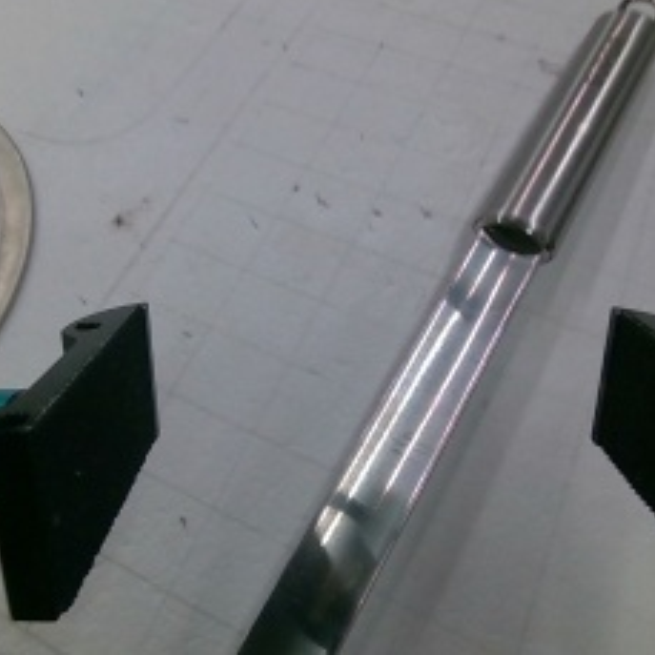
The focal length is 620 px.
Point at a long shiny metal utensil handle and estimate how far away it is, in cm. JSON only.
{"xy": [304, 622], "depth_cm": 12.7}
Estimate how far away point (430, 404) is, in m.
0.15
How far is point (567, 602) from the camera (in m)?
0.13
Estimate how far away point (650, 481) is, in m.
0.09
